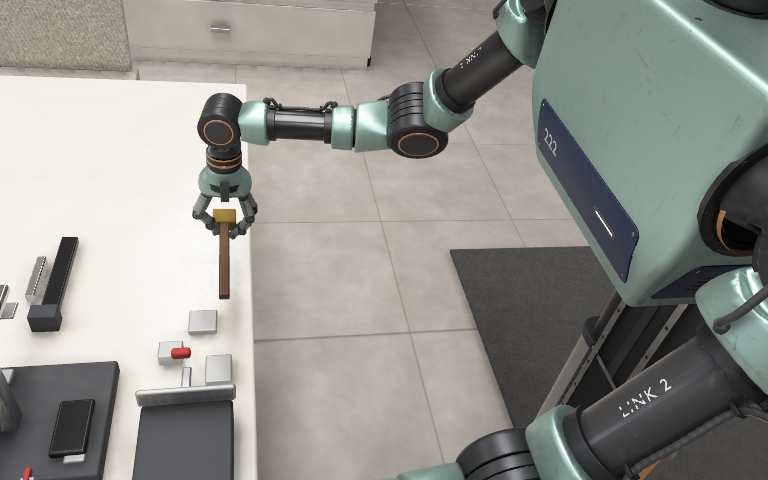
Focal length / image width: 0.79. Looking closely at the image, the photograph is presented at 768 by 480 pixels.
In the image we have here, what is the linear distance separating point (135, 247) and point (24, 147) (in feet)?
1.472

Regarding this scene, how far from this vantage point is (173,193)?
4.504 ft

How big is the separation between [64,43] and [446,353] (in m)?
1.718

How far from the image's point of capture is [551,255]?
253.7cm

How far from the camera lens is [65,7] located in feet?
6.708

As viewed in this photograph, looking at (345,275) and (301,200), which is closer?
(345,275)

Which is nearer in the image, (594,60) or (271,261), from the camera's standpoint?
(594,60)

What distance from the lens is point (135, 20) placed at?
10.310 ft

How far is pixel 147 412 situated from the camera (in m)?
0.907

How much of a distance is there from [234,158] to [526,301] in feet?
5.144

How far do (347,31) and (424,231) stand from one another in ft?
4.716

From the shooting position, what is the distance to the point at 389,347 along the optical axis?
2092 millimetres

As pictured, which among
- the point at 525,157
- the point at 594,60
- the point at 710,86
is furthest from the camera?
the point at 525,157

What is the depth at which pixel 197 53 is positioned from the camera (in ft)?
10.923

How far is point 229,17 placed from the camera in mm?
3217

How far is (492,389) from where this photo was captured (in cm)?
202.2

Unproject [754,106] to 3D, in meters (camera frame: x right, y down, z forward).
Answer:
(0.243, -0.088, 0.398)

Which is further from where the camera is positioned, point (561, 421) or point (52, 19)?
point (52, 19)

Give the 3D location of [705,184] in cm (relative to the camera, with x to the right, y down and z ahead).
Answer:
(23.4, -4.0, 44.2)

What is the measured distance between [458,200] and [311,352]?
108.9 cm

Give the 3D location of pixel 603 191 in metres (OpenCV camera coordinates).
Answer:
(0.205, -0.045, 0.568)

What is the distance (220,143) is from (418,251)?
1.570m

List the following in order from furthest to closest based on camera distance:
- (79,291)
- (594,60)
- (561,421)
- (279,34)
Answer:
(279,34), (79,291), (594,60), (561,421)
